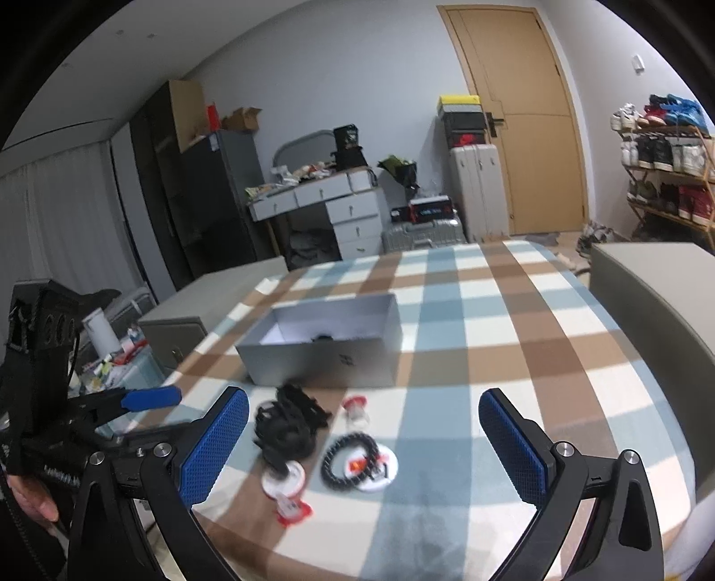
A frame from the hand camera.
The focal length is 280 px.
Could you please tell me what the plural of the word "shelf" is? The plural of "shelf" is "shelves".
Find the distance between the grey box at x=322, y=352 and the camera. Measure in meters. 0.27 m
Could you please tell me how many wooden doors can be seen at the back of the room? There is one wooden door.
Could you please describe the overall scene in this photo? The photo shows a room with a table covered in a brown, blue and white checked pattern, holding an open box and a few small items. Black gripper fingers with blue pads reach in from the edges. In the background are a closed door, a white desk with drawers, a suitcase and a rack of shoes.
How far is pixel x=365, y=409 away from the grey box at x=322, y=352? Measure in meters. 0.07 m
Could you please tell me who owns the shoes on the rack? I'm sorry, but the photo can't show who owns the shoes.
